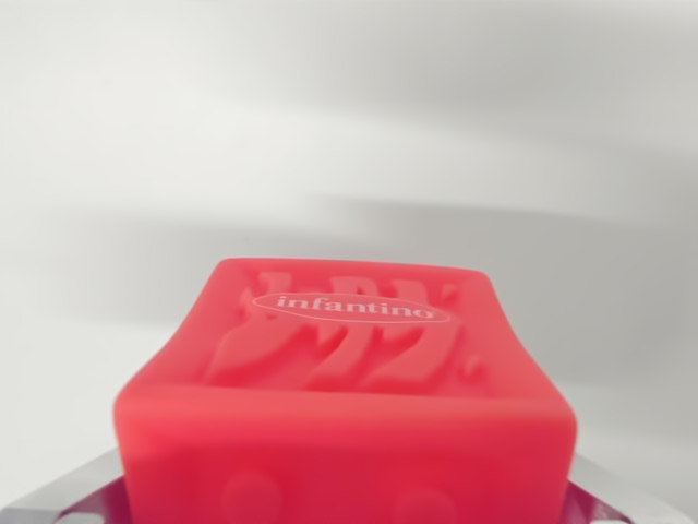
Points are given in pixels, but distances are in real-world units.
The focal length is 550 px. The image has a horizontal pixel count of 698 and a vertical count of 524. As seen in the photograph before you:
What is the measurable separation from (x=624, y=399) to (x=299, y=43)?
16.0 cm

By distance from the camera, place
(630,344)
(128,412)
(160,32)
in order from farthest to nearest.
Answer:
(630,344) → (160,32) → (128,412)

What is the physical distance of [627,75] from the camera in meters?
0.164

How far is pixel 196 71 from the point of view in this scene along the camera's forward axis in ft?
0.540

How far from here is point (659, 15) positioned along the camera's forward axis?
160 mm

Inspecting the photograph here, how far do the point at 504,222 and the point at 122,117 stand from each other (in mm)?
122

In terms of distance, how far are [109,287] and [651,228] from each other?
0.580ft

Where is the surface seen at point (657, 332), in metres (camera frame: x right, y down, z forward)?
(0.101, 0.023, 0.187)

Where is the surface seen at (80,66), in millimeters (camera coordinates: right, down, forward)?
(-82, -58, 164)

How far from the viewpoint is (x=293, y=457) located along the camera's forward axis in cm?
6.9

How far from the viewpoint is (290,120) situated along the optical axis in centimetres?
16.8

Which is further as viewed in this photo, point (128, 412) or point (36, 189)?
point (36, 189)

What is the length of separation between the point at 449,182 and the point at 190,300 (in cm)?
9.4

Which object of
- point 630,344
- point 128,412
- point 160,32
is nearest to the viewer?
point 128,412

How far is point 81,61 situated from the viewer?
16.4 centimetres

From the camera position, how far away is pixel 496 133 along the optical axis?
0.555 feet

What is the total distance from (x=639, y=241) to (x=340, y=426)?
0.147m

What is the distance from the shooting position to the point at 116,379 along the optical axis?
19.3 centimetres

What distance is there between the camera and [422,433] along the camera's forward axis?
6.8 centimetres

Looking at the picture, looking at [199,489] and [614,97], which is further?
[614,97]

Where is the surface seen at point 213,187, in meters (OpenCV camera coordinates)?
(-0.046, -0.024, 0.174)

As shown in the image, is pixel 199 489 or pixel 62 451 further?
pixel 62 451

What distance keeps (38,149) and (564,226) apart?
16.6 cm
